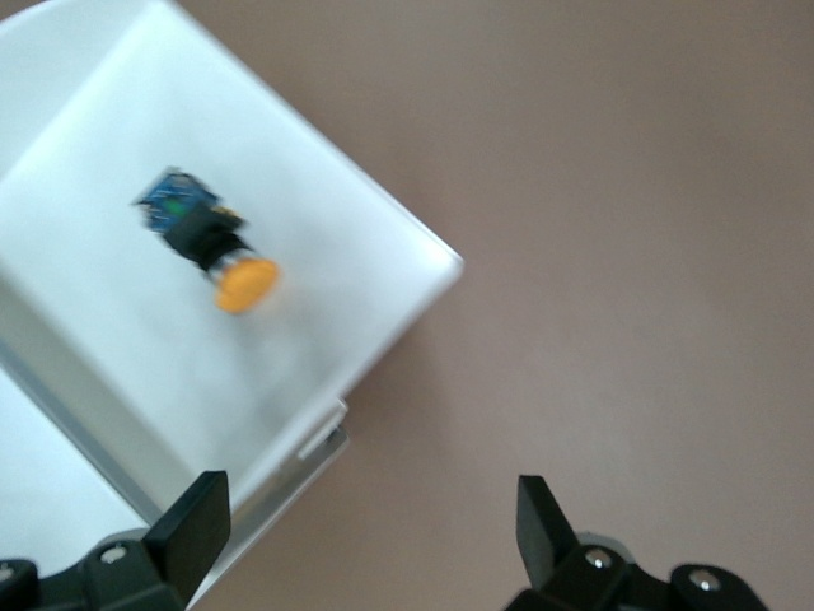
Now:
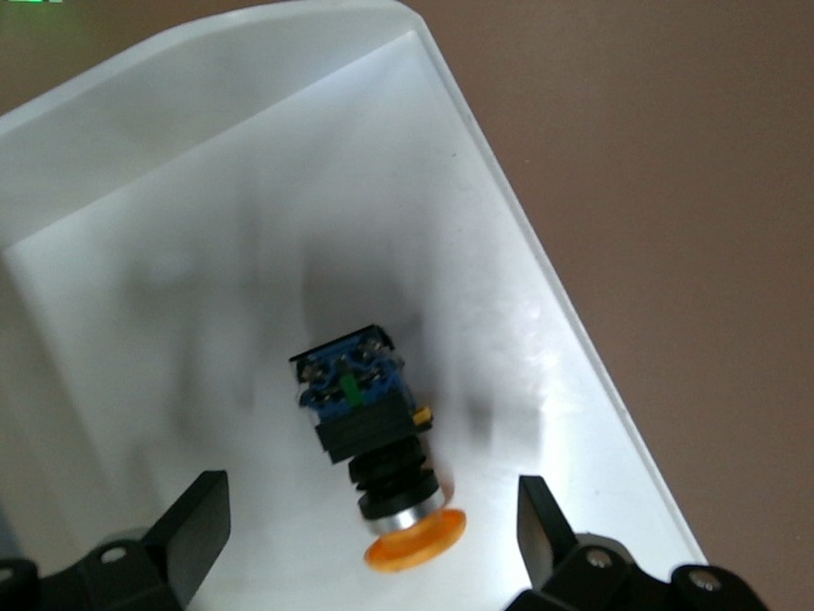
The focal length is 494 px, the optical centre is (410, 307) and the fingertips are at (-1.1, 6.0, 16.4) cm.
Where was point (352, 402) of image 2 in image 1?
[179, 215]
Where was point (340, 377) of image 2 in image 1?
[162, 203]
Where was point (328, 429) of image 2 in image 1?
[171, 235]
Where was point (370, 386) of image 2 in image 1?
[184, 202]
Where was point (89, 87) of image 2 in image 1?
out of view
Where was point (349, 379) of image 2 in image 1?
[171, 203]
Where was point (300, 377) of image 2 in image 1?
[143, 213]
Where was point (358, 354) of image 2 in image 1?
[169, 186]
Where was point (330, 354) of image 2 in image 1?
[152, 193]
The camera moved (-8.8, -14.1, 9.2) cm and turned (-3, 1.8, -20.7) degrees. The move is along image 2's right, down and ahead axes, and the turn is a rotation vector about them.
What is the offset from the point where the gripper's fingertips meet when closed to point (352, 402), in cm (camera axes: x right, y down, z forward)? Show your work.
Same point in image 1: (179, 215)
Lens distortion: small
Without the rotation = (179, 215) rotated by (3, -1.8, 20.7) degrees = (210, 106)
Disparity in y = 106 - 402 = -296 px
Pixels from centre = 106 - 307 = -201 px
Depth = (focal length * move down - pixels from centre * move ahead) / disparity = (494 * (-14.1) - (-201) * 9.2) / (-296) = (-6965.4 - (-1849.2)) / (-296) = -5116.2 / (-296) = 17.3 cm
Right of the camera = (x - centre x) * depth / focal length = (352 - 410) * 17.3 / 494 = -2.0 cm
Down from the camera = (y - centre y) * depth / focal length = (402 - 307) * 17.3 / 494 = 3.3 cm
From the fingertips = (right, down, depth) - fingertips = (-2.0, 3.3, 17.3) - (-1.1, 6.0, 16.4) = (-0.9, -2.7, 0.9) cm
Would the fingertips close on that exact spot? no
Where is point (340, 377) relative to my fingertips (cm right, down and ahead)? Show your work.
Same point in image 1: (162, 203)
Lens distortion: small
Without the rotation = (162, 203) rotated by (3, -1.8, 20.7) degrees = (198, 87)
Disparity in y = 87 - 377 = -290 px
Pixels from centre = 87 - 307 = -220 px
Depth = (focal length * move down - pixels from centre * move ahead) / disparity = (494 * (-14.1) - (-220) * 9.2) / (-290) = (-6965.4 - (-2024)) / (-290) = -4941.4 / (-290) = 17.0 cm
Right of the camera = (x - centre x) * depth / focal length = (340 - 410) * 17.0 / 494 = -2.4 cm
Down from the camera = (y - centre y) * depth / focal length = (377 - 307) * 17.0 / 494 = 2.4 cm
From the fingertips = (right, down, depth) - fingertips = (-2.4, 2.4, 17.0) - (-1.1, 6.0, 16.4) = (-1.3, -3.6, 0.6) cm
Would the fingertips close on that exact spot? no
